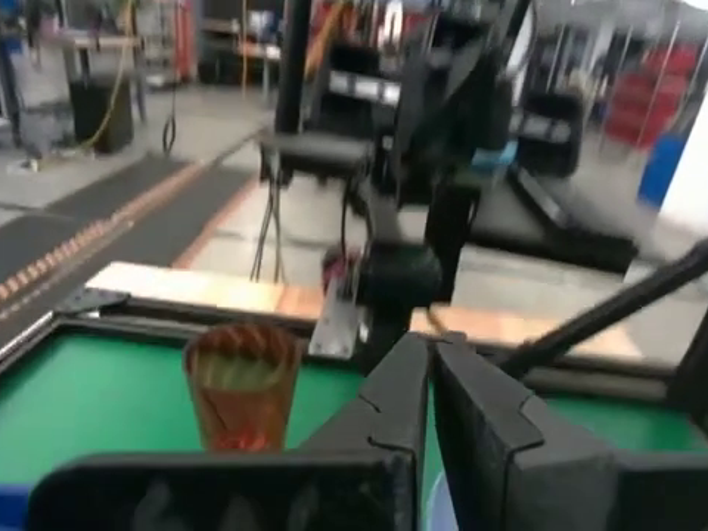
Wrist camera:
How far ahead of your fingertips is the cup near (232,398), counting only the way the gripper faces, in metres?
0.182 m.
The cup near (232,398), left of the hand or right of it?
Left.
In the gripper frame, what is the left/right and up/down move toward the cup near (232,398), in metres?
Left: 0.117 m; down: 0.140 m.
